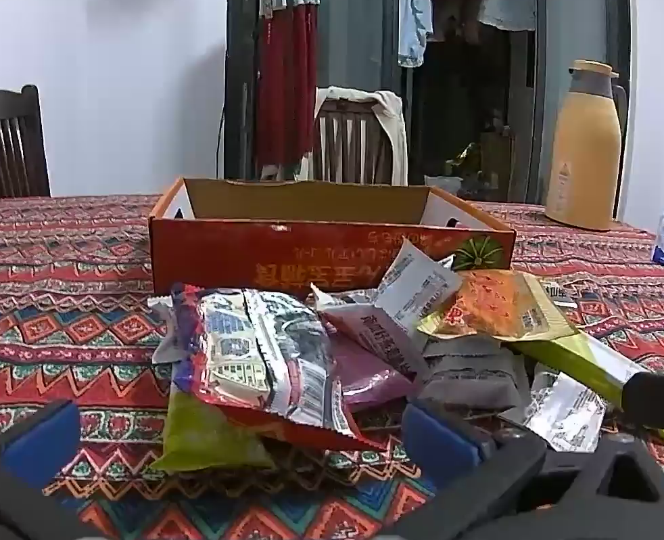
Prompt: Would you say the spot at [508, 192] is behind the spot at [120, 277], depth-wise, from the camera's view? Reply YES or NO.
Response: YES

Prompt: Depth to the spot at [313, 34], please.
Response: 1.66 metres

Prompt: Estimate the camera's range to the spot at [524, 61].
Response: 3.72 metres

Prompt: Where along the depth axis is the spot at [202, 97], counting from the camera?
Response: 1.98 metres

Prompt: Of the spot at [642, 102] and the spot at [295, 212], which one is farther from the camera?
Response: the spot at [642, 102]

